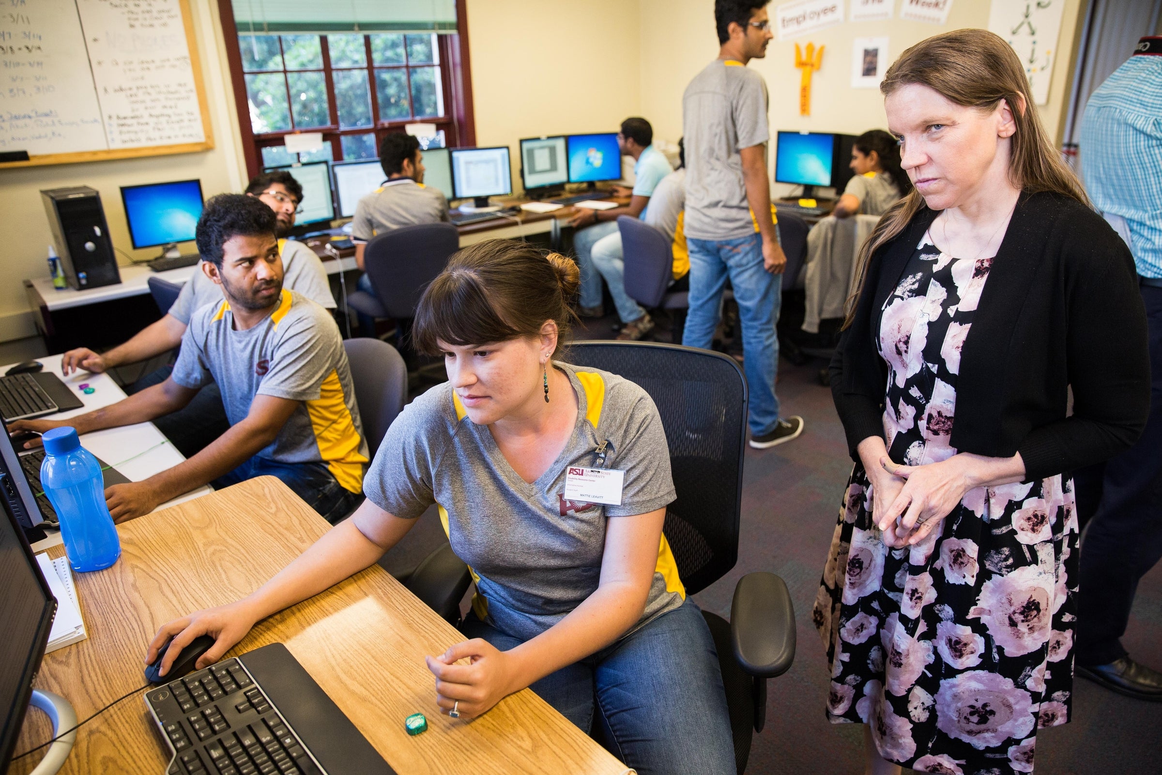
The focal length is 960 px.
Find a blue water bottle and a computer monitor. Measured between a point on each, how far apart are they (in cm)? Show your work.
Blue water bottle: pixel (79, 501), depth ≈ 166.7 cm
Computer monitor: pixel (163, 213), depth ≈ 430.0 cm
Difference in the image plane ≈ 139.3 cm
Depth difference = 430.0 − 166.7 = 263.3 cm
Straight-line distance = √(difference in the image plane² + depth difference²) = √(139.3² + 263.3²) = 297.9 cm
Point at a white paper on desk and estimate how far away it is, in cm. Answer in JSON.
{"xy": [64, 608], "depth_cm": 161.4}
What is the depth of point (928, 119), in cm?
150.8
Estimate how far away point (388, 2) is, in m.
4.989
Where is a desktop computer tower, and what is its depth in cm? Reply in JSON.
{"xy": [82, 237], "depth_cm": 385.2}
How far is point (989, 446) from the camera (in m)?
1.560
